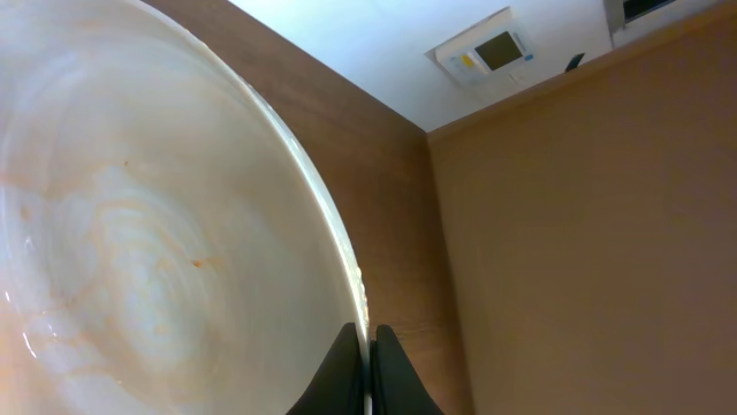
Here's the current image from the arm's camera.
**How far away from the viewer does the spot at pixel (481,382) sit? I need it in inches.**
25.6 inches.

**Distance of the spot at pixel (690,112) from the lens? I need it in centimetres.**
53.7 centimetres.

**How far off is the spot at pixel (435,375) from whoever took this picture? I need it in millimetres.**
586 millimetres.

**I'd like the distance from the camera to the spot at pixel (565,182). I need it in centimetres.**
62.2 centimetres.

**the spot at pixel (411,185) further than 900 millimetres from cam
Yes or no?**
No.

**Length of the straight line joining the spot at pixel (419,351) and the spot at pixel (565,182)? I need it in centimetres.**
36.7 centimetres.

